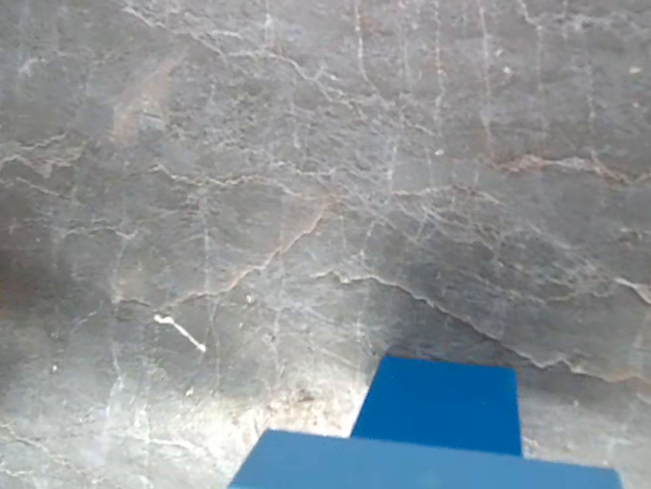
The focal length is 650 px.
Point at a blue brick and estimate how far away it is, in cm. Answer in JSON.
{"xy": [452, 406], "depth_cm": 13.7}
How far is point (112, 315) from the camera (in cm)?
17.1
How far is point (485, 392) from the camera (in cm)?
14.3
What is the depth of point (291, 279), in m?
0.161
